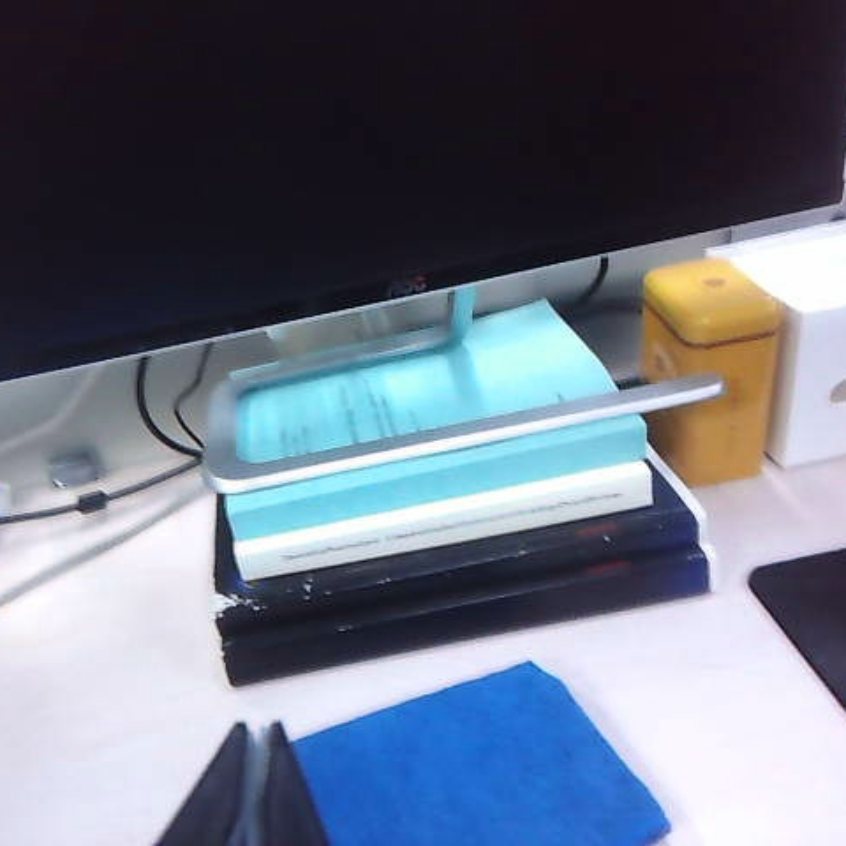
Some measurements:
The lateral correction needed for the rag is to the right.
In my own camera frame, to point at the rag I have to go down.
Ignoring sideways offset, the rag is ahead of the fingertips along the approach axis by 0.186 meters.
